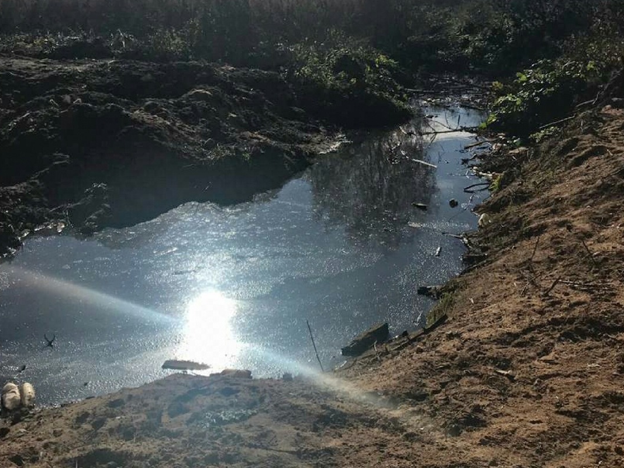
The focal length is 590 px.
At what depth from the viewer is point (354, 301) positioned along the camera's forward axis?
7435mm

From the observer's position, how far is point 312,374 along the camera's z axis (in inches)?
229

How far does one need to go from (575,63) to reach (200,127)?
8060mm

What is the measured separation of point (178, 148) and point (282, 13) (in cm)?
1011

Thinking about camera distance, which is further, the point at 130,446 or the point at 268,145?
the point at 268,145

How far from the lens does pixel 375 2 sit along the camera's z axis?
873 inches

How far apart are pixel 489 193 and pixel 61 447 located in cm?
813

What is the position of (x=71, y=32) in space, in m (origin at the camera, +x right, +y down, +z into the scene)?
(-6.87, -5.74, 16.70)

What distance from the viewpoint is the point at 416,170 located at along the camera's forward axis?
11888 mm

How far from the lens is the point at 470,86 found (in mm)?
17827

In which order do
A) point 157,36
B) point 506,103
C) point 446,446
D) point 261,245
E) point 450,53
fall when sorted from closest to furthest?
point 446,446, point 261,245, point 506,103, point 157,36, point 450,53

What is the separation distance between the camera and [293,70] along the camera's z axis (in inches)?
617

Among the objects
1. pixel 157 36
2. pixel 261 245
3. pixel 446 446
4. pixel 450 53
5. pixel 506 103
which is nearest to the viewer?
pixel 446 446

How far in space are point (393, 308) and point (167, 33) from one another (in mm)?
12499

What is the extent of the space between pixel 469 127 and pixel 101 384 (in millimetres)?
10707

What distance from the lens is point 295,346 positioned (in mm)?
6612

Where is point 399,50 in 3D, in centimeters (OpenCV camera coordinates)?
(302, -636, 2044)

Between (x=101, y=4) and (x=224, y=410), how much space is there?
1746 centimetres

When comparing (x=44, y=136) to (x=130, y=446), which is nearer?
(x=130, y=446)

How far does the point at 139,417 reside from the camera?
14.5 feet

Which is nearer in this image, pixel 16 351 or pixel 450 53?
pixel 16 351

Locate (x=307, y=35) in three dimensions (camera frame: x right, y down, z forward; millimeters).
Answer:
(-133, -6401, 19015)

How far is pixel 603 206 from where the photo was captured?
6872 millimetres
